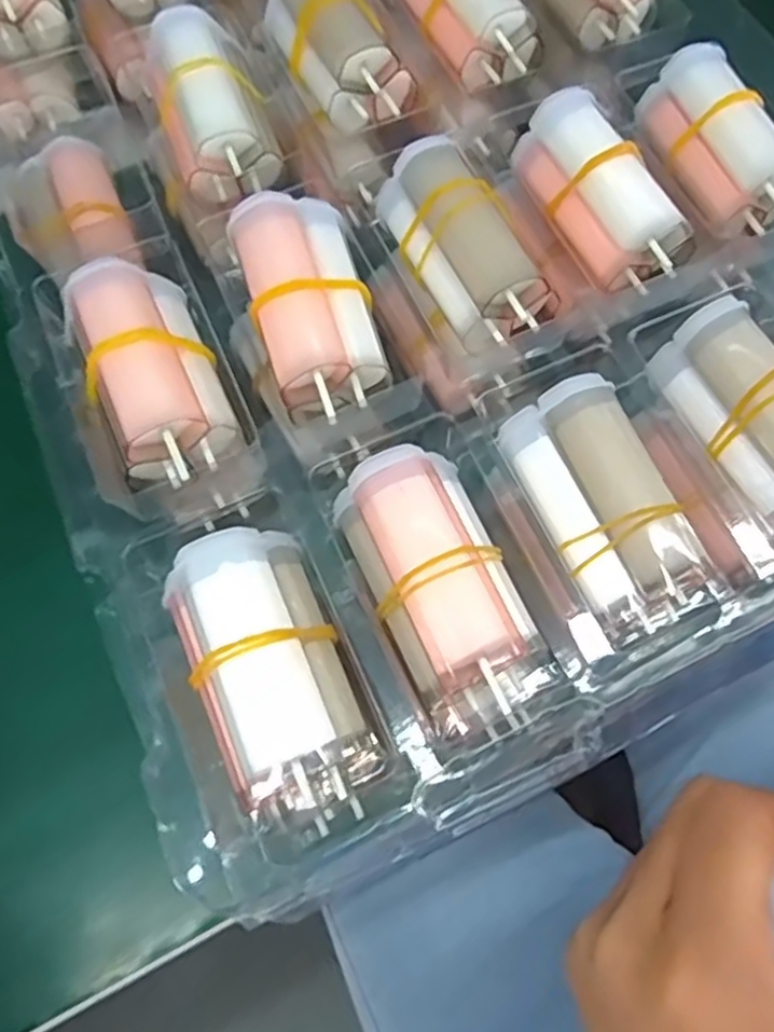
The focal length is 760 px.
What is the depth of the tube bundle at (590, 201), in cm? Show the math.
Endpoints: (544, 99), (671, 272)
Physical size ≈ 7.2 cm
Apparent size = √((671 - 544)² + (272 - 99)²) = 215 px
Distance = focal length · physical size / apparent size = 760 · 7.2 / 215 = 25.5 cm
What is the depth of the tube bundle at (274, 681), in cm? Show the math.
Endpoints: (198, 537), (324, 836)
Physical size ≈ 8.1 cm
Apparent size = √((324 - 198)² + (836 - 537)²) = 324 px
Distance = focal length · physical size / apparent size = 760 · 8.1 / 324 = 19.0 cm
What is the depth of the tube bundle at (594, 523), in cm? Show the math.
Endpoints: (542, 393), (673, 622)
Physical size ≈ 7.4 cm
Apparent size = √((673 - 542)² + (622 - 393)²) = 264 px
Distance = focal length · physical size / apparent size = 760 · 7.4 / 264 = 21.3 cm
